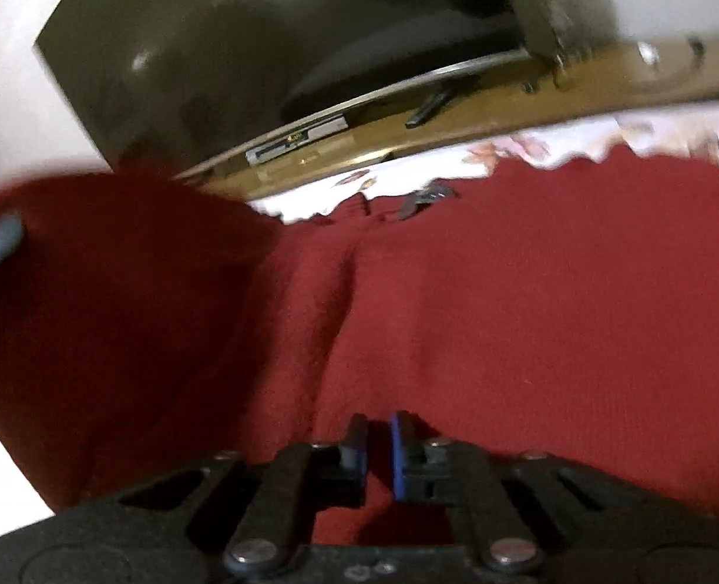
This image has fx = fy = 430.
Q1. How far does the camera sit from pixel (247, 81)? No need to be exact.
A1. ~877mm.

Q2. distance from camera to pixel (387, 136)? No need to be exact.
A2. ~751mm.

Q3. Which object has the greater depth, pixel (295, 124) or pixel (195, 157)?
A3. Pixel (195, 157).

Q4. How far is pixel (609, 4) beyond pixel (173, 524) as seen from the camera? No need to be exact.
A4. ~643mm.

